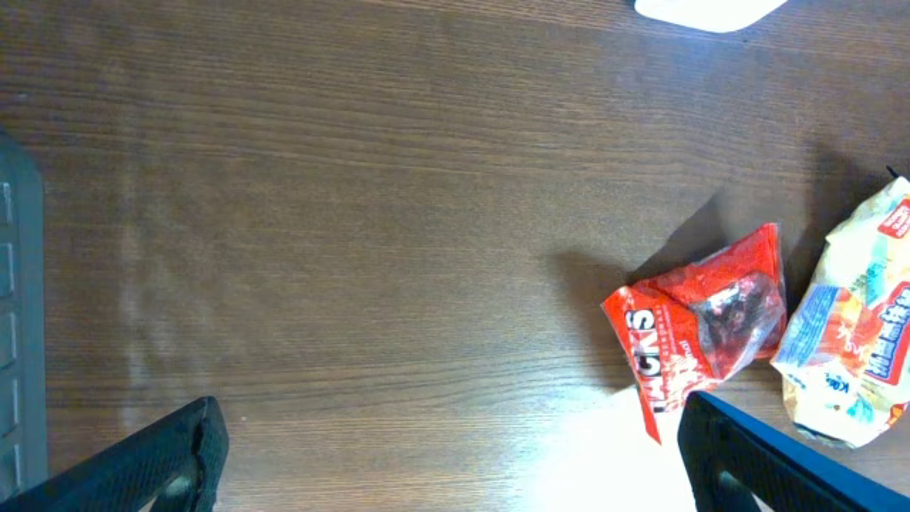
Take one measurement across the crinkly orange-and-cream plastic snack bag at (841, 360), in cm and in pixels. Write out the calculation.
True size ≈ 17.2 cm
Edge pixels: (841, 224), (841, 444)
Size in pixels = 444 − 224 = 220 px
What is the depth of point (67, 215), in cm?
28.2
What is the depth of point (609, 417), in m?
0.368
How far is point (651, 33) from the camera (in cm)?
33.5
